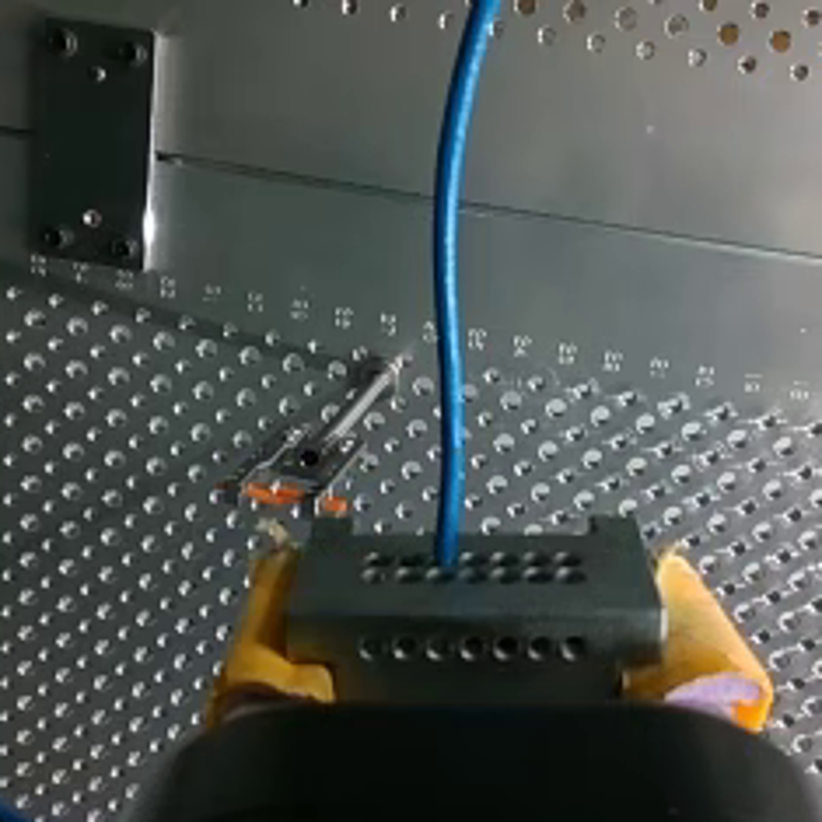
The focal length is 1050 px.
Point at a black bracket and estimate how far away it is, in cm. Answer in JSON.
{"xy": [92, 61], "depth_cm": 44.2}
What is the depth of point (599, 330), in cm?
45.3
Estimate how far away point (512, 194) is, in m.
0.440
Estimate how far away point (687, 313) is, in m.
0.446
